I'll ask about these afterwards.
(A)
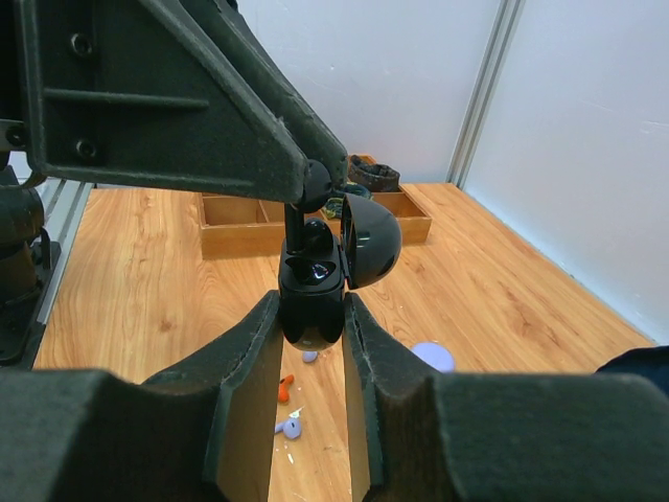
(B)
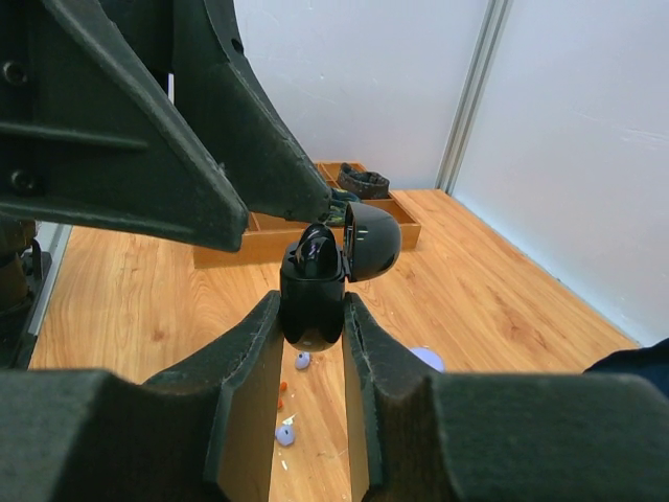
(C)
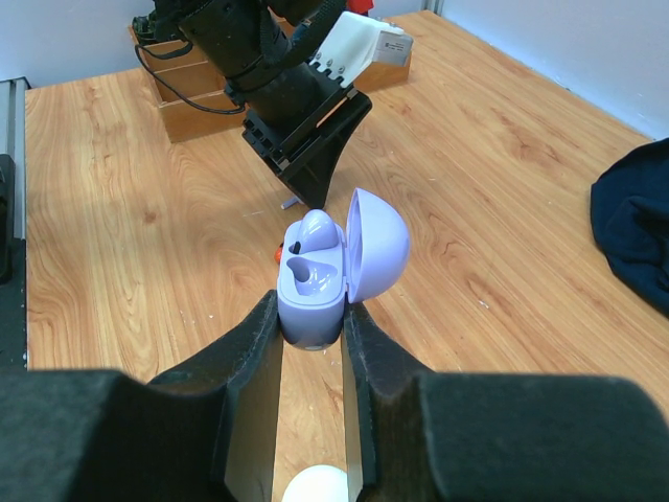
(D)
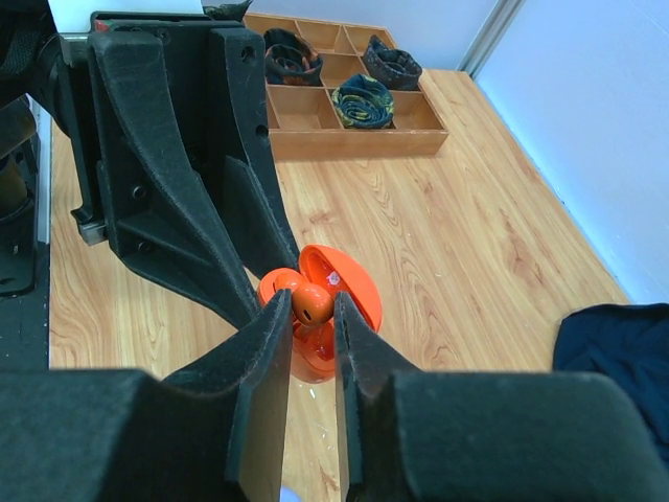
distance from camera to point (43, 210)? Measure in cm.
From the viewpoint of this photo, point (43, 210) is 40.1 cm away.
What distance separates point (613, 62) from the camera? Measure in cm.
Looking through the camera, point (613, 62) is about 59.3 cm away.
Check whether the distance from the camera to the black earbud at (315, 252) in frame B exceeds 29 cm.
No
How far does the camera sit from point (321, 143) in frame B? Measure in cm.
The camera sees point (321, 143) in frame B at a depth of 80.3 cm.
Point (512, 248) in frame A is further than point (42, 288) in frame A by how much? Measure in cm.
Depth-wise, point (512, 248) in frame A exceeds point (42, 288) in frame A by 24.5 cm.
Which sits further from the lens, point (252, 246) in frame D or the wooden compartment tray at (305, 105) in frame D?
Ranking the wooden compartment tray at (305, 105) in frame D and point (252, 246) in frame D by depth, the farther comes out as the wooden compartment tray at (305, 105) in frame D.
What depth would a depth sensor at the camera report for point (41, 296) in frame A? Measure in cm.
Point (41, 296) in frame A sits 43.8 cm from the camera.
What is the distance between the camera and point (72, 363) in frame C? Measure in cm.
Point (72, 363) in frame C sits 31.0 cm from the camera.
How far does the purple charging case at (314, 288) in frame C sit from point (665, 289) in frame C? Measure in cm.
Taking depth into account, point (665, 289) in frame C and the purple charging case at (314, 288) in frame C are 36.3 cm apart.
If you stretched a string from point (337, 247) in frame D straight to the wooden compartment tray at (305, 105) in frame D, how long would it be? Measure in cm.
The direct distance between point (337, 247) in frame D and the wooden compartment tray at (305, 105) in frame D works out to 22.3 cm.
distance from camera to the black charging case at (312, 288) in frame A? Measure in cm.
The black charging case at (312, 288) in frame A is at a depth of 11.9 cm.
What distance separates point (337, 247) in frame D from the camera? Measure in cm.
Measured from the camera, point (337, 247) in frame D is 48.3 cm away.
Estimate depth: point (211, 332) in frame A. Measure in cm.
From the lens, point (211, 332) in frame A is about 44.0 cm away.
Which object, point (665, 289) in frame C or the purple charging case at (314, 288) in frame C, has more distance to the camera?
Between point (665, 289) in frame C and the purple charging case at (314, 288) in frame C, the one lying at greater depth is point (665, 289) in frame C.
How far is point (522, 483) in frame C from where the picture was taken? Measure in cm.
The distance from the camera to point (522, 483) in frame C is 2.9 cm.
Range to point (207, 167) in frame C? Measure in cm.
The distance from the camera to point (207, 167) in frame C is 46.7 cm.
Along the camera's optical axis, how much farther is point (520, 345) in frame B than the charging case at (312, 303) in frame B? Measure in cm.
Depth-wise, point (520, 345) in frame B exceeds the charging case at (312, 303) in frame B by 38.8 cm.
